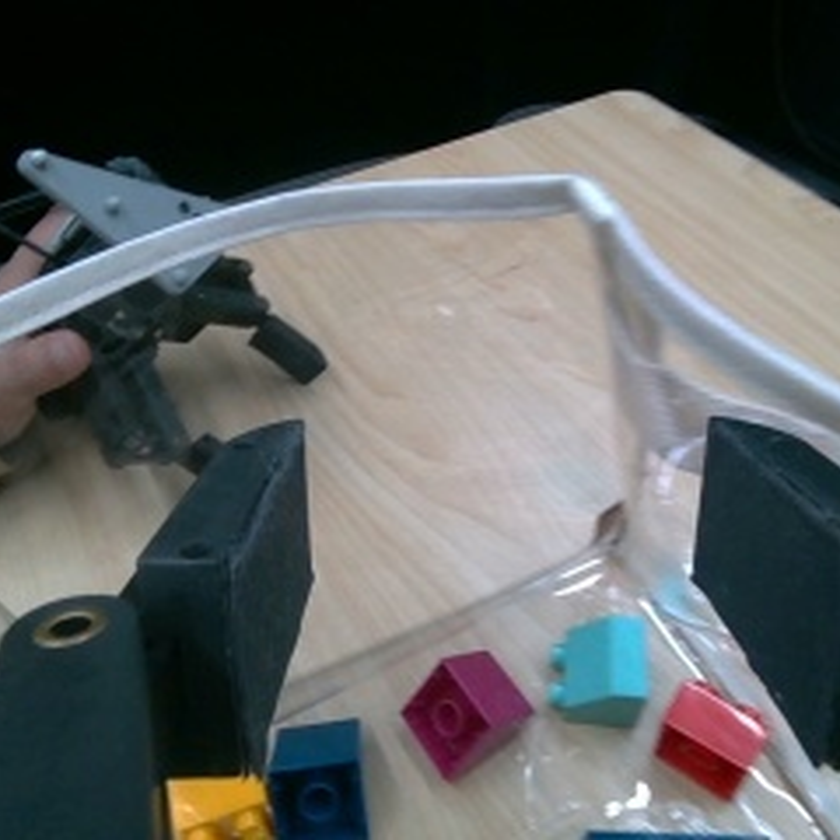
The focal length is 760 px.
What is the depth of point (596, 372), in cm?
41.9
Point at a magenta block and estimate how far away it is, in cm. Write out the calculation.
Pixel: (470, 708)
Opposite edges: (421, 744), (507, 672)
Size in pixels = sqrt((507 - 421)**2 + (744 - 672)**2) = 112 px
True size ~ 4.2 cm
Depth = focal length * true size / size in pixels = 760 * 4.2 / 112 = 28.5 cm
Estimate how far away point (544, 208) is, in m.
0.177
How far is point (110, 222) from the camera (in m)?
0.292
